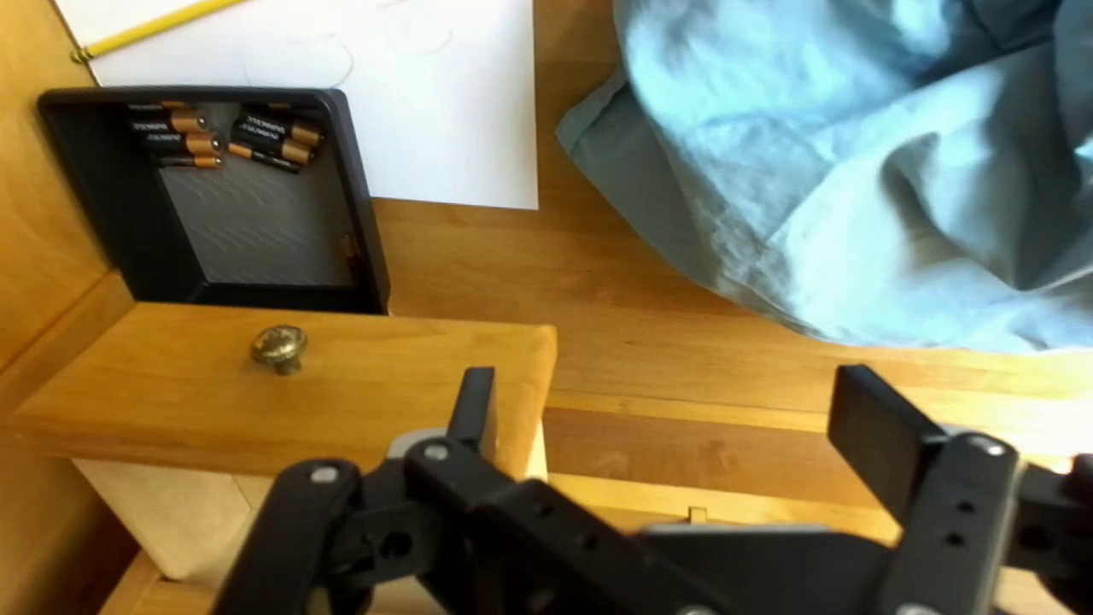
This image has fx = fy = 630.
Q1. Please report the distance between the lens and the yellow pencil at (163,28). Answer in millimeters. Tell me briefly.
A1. Relative to the camera, the yellow pencil at (163,28) sits at a depth of 360 millimeters.

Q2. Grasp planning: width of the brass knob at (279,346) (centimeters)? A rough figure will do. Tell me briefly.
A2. From the image, the width of the brass knob at (279,346) is estimated at 2 centimeters.

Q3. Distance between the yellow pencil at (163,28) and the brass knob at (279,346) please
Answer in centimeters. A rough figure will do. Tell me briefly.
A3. From the yellow pencil at (163,28) to the brass knob at (279,346) it is 24 centimeters.

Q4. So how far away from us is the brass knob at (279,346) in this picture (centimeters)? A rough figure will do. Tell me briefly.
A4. In this image, the depth of the brass knob at (279,346) is roughly 25 centimeters.

